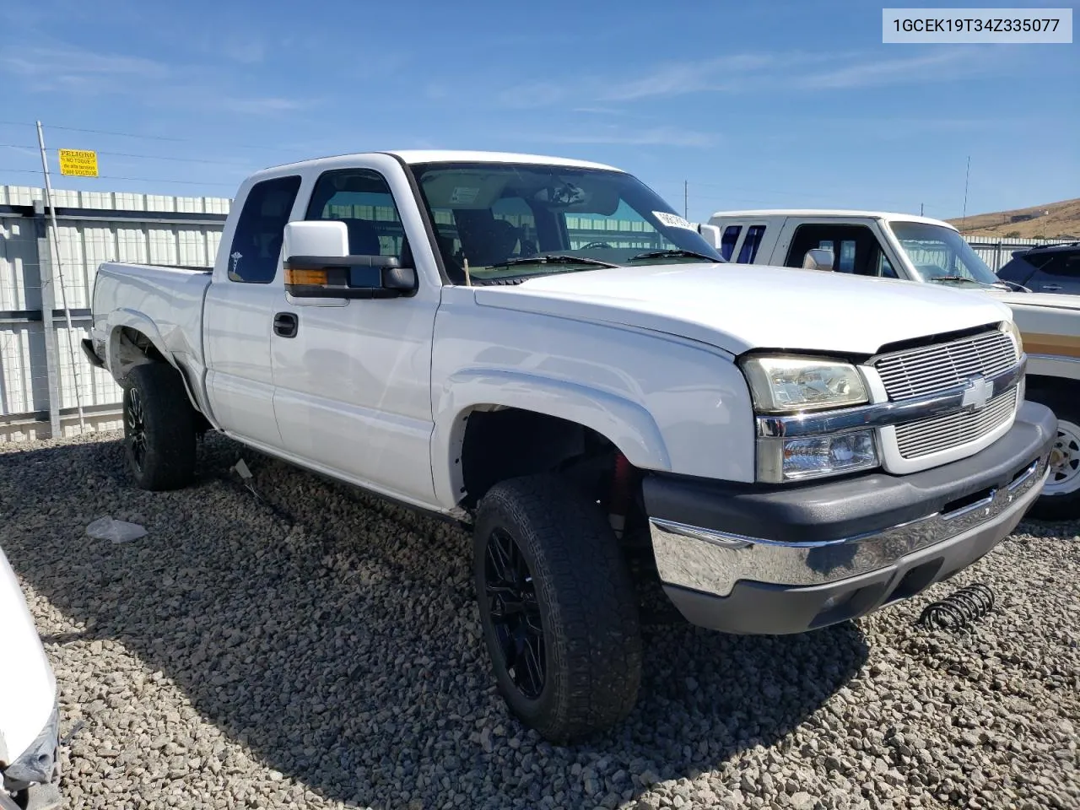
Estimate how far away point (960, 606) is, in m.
3.830
